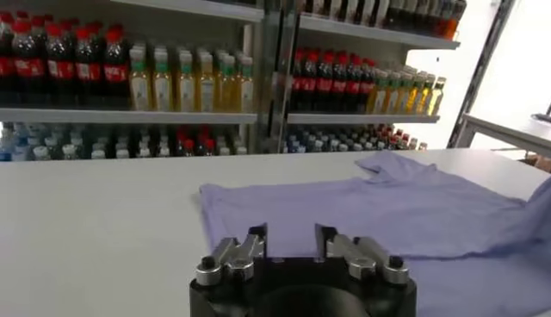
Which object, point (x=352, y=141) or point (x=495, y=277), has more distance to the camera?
Point (x=352, y=141).

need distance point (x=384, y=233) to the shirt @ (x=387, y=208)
2.8 inches.

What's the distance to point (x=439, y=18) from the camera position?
49.3 inches.

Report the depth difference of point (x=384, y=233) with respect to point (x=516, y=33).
-75.6 inches.

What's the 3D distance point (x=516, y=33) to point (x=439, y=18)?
66.7 inches.

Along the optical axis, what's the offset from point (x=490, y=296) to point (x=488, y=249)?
2.8 inches.

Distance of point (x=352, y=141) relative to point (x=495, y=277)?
42.2 inches.

